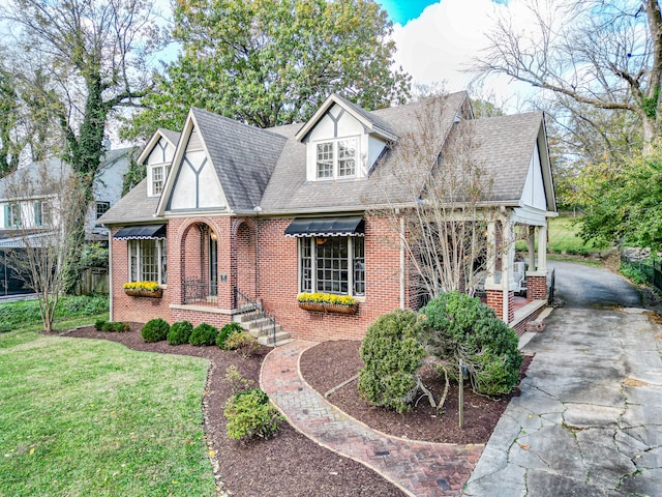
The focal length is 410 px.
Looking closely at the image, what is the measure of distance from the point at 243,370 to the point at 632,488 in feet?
23.1

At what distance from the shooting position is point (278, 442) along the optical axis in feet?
18.7

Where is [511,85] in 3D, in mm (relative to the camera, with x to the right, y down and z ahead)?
(10678, -9638, 24000)

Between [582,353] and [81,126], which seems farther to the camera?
[81,126]

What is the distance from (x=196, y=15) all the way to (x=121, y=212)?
13476 millimetres

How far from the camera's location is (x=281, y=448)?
5.53m

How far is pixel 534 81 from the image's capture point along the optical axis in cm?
2153

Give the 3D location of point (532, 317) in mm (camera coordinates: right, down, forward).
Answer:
(6551, 2240, 13211)

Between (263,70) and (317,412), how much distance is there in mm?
20090

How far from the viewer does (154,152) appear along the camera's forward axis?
15336 millimetres

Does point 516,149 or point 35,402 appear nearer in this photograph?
point 35,402

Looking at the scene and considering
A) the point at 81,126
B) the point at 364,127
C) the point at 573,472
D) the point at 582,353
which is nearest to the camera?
the point at 573,472

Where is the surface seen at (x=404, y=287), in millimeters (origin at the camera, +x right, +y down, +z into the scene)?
(1927, 1011, 10570)

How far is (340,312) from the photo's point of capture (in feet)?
37.0

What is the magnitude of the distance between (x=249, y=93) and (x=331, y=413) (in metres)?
19.3

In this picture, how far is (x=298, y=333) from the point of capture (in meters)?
12.2

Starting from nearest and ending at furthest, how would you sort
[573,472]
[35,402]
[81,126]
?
[573,472], [35,402], [81,126]

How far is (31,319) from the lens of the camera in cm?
1678

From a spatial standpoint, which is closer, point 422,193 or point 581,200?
point 422,193

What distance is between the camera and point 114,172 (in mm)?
28859

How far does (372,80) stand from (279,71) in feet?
22.7

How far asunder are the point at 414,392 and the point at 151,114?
2211cm

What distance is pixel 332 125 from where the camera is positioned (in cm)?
1225
